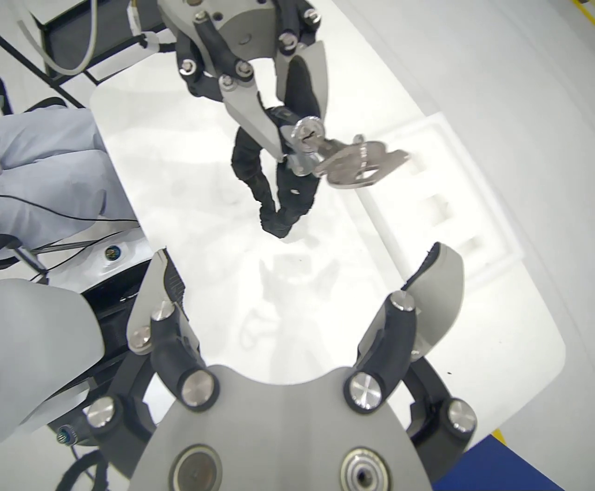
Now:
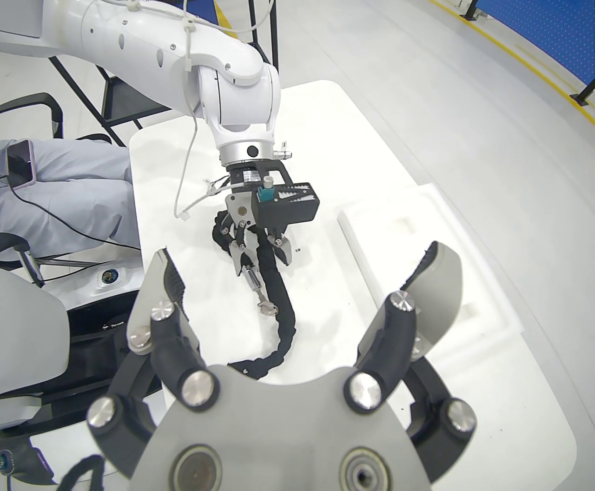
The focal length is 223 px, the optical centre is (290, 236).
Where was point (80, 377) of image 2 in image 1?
[115, 347]
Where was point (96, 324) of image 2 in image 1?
[114, 298]
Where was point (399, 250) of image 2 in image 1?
[409, 192]
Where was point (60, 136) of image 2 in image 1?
[9, 110]
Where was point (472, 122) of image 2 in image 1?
[470, 26]
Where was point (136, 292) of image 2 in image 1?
[145, 263]
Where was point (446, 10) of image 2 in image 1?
out of view
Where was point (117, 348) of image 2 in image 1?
hidden
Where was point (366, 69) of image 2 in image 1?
out of view
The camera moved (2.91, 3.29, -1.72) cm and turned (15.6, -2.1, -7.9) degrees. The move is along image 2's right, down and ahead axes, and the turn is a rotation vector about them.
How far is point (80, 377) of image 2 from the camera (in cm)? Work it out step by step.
Match in image 1: (115, 347)
Lens distortion: too large to triangulate
Depth ~ 58.5 cm
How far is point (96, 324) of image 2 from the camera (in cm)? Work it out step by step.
Match in image 1: (114, 298)
Lens distortion: too large to triangulate
Depth ~ 68.9 cm
